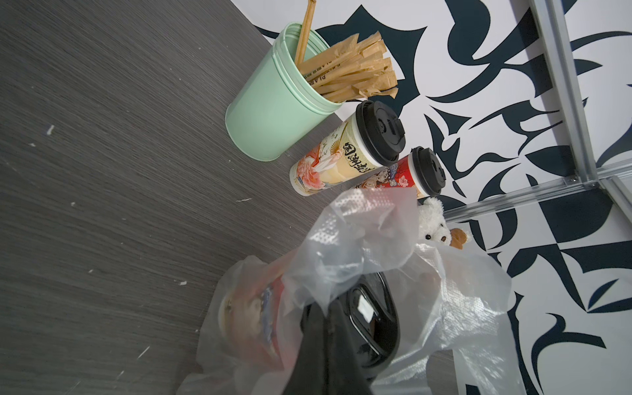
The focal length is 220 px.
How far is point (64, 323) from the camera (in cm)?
16.8
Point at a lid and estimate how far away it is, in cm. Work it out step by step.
Position in the image: (431, 174)
Edge pixels: (422, 148), (437, 195)
Size in the image = sqrt((437 - 422)^2 + (195 - 148)^2) = 49 px
Actual size ≈ 7.9 cm
Depth = focal length * actual size / size in the image = 220 * 7.9 / 49 = 35.5 cm
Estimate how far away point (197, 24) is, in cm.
34.3
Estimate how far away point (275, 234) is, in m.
0.33
